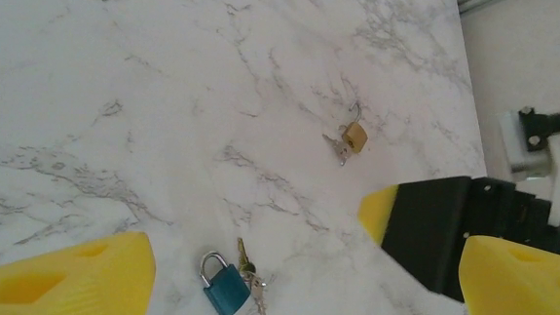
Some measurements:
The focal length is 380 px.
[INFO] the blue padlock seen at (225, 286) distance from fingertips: 16.9 centimetres
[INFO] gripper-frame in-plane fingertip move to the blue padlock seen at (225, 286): left by 5.3 centimetres, down by 13.0 centimetres
